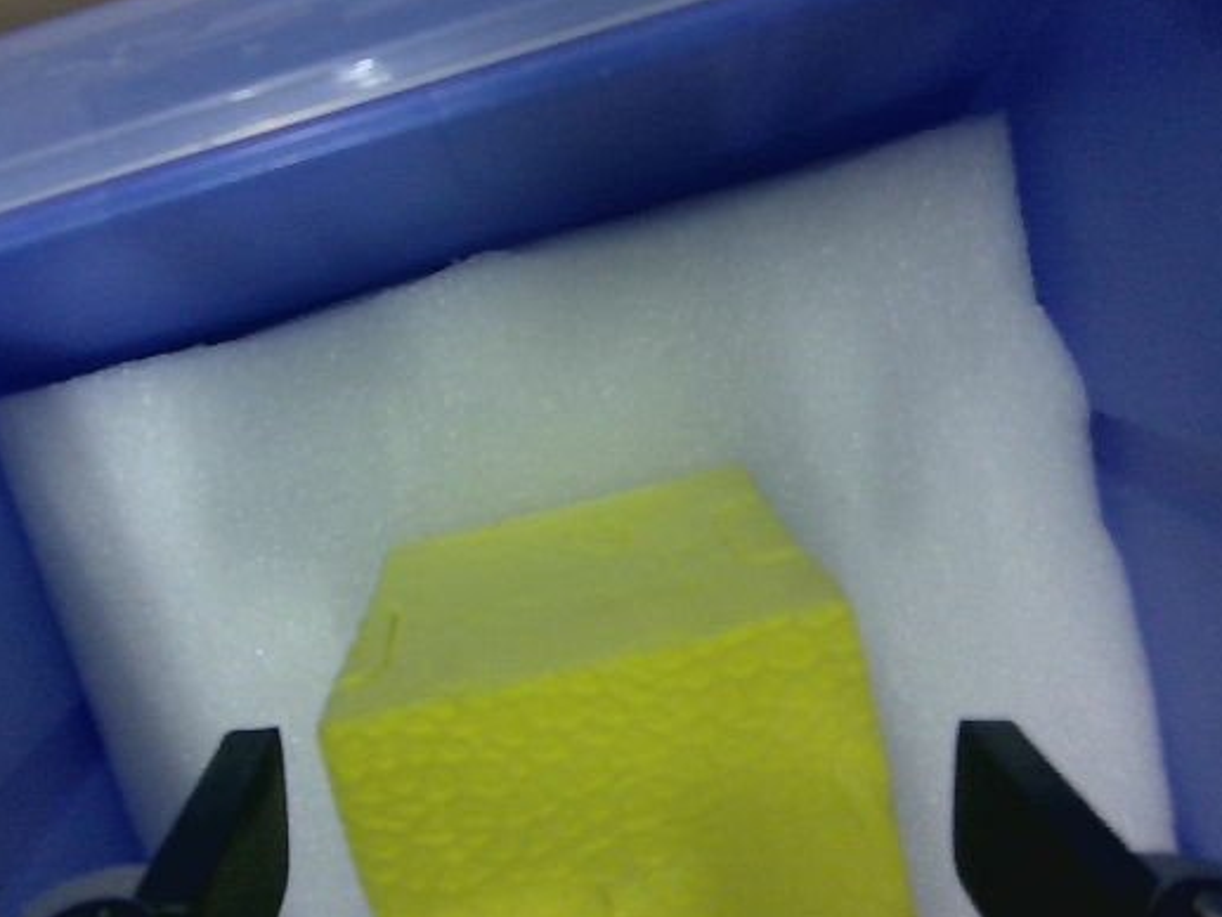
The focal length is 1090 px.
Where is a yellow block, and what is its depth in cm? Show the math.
Pixel: (615, 724)
Edges: (333, 787), (867, 686)
Span in pixels = sqrt((867 - 333)^2 + (787 - 686)^2) = 543 px
Actual span ≈ 6.8 cm
Depth = focal length * actual span / span in pixels = 1090 * 6.8 / 543 = 13.7 cm
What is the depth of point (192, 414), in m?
0.189
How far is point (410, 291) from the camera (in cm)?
18.9
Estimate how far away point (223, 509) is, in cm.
19.1
